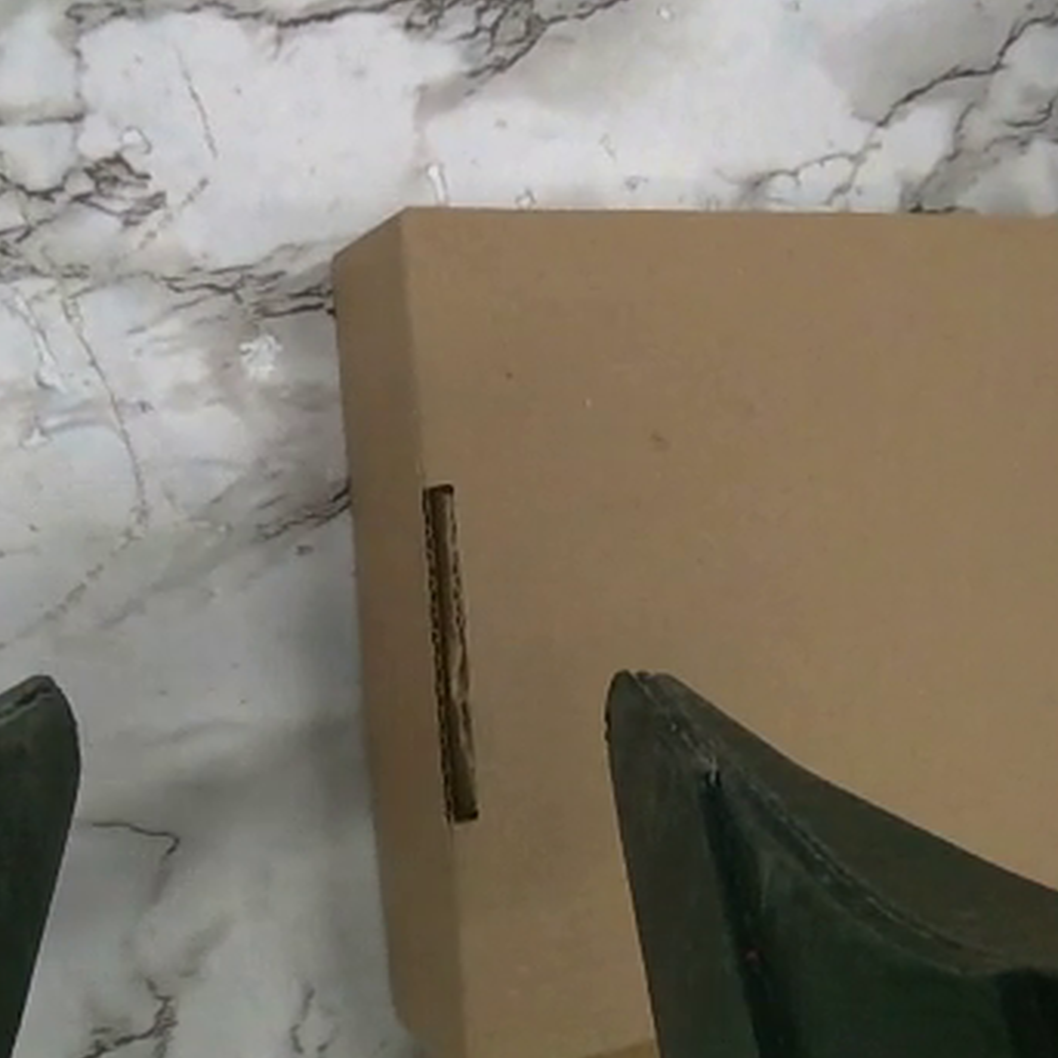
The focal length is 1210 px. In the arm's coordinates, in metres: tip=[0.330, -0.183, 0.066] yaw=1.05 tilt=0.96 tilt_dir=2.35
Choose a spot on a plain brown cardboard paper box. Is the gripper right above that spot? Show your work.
Plain brown cardboard paper box: pixel (960, 495)
Going straight down, the gripper lands at: (239, 673)
Gap right in the image ≈ 0.119 m
Gap up in the image ≈ 0.029 m
Image right, in the arm's axes = (cos(yaw), sin(yaw)) = (cos(1.05), sin(1.05)) = (0.498, 0.867)
Image up, in the arm's axes = (-sin(yaw), cos(yaw)) = (-0.867, 0.498)
Move = gap right · image right + gap up · image up = 0.119 · (0.498, 0.867) + 0.029 · (-0.867, 0.498) = (0.034, 0.118) m
New position = tip + move = (0.330, -0.183) + (0.034, 0.118) = (0.364, -0.065) m
Distance to move = √(0.034² + 0.118²) = 0.123 m
Lined up (within 0.02 m)? 0.123 ≥ 0.02, so no
